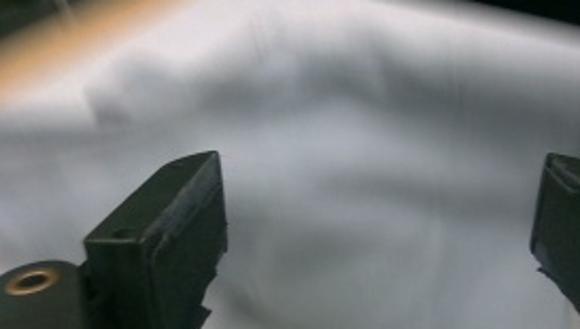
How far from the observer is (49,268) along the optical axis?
0.251ft

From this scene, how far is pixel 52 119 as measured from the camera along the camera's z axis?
14.32 inches

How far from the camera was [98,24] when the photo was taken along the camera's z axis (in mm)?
507

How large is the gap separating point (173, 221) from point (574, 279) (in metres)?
0.08

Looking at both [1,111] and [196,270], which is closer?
[196,270]

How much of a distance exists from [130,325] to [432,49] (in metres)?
0.37

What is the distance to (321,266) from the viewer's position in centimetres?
24.3

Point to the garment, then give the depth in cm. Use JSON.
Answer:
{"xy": [355, 158], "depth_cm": 30.1}

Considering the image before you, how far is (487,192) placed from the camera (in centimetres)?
26.8

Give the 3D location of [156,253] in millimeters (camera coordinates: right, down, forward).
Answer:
(-21, 14, 76)

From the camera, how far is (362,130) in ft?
1.05

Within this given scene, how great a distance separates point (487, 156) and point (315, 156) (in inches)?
4.47

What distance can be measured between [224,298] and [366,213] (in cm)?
9.3

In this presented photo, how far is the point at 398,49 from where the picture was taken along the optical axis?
15.55 inches

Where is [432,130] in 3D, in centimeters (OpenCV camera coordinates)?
(9.9, -2.4, 31.4)

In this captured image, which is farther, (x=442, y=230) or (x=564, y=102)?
(x=564, y=102)

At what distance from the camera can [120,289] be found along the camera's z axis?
0.07 meters

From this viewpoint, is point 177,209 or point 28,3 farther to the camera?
point 28,3
